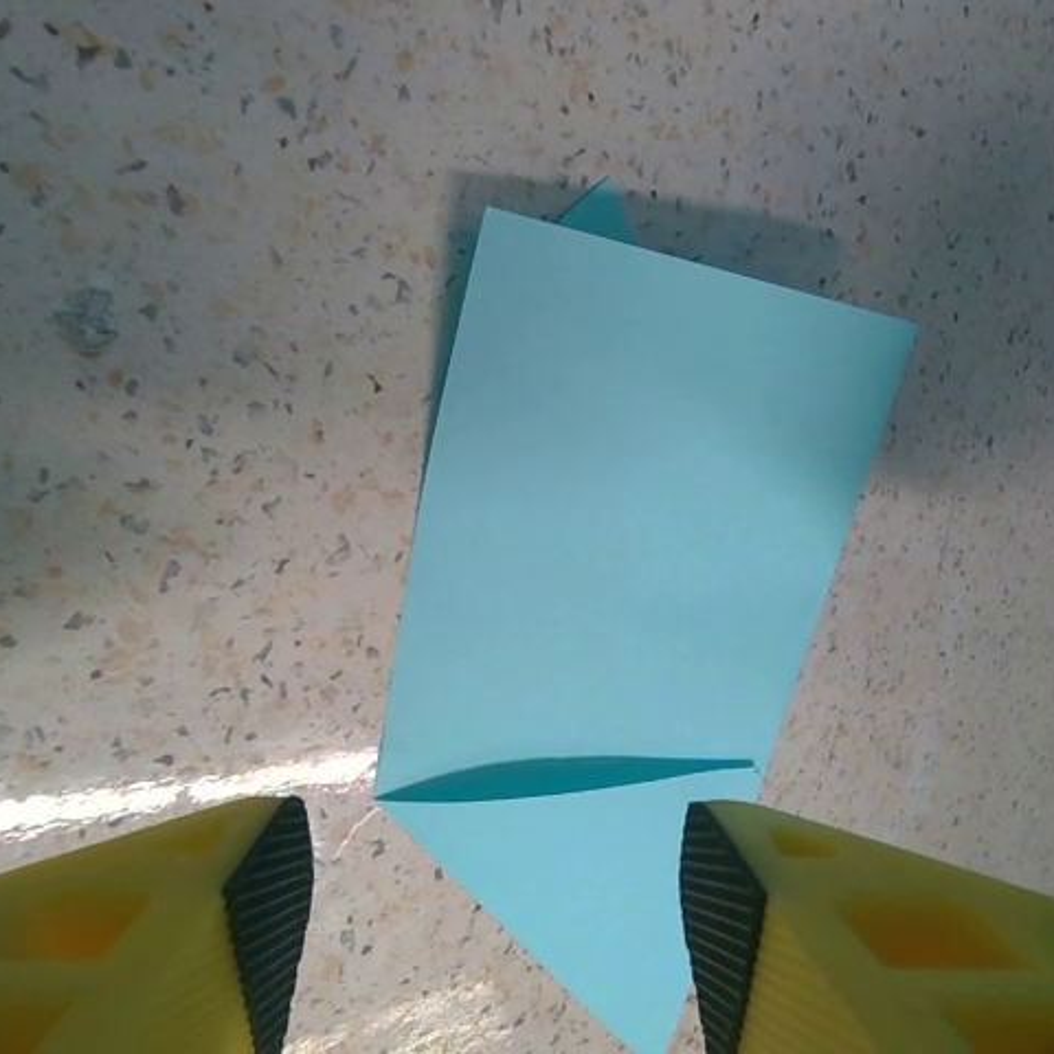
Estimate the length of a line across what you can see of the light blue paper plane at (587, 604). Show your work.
True span ≈ 13.6 cm
Opposite edges: (485, 906), (703, 266)
Span in the image = √((703 − 485)² + (906 − 266)²) = 676 px
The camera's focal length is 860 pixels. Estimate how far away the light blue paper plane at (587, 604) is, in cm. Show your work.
Distance from the camera = focal length × true span / span in the image = 860 × 13.6 / 676 = 17.3 cm
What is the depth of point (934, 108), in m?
0.206
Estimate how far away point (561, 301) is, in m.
0.148
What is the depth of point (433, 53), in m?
0.130
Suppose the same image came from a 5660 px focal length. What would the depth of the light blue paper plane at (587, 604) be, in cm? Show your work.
Distance from the camera = focal length × true span / span in the image = 5660 × 13.6 / 676 = 113.9 cm
